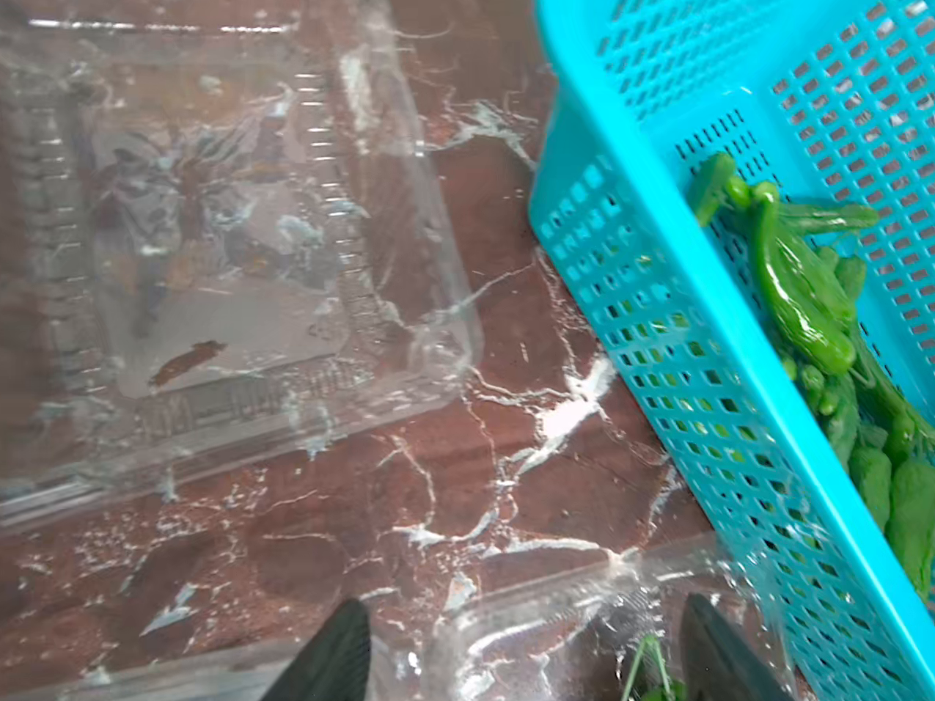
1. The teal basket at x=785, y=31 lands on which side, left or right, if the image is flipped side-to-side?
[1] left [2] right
1
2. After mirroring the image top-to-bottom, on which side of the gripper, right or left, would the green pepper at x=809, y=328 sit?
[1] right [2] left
1
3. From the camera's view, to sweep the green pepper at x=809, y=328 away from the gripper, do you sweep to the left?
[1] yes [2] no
2
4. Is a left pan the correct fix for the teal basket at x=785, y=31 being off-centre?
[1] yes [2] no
2
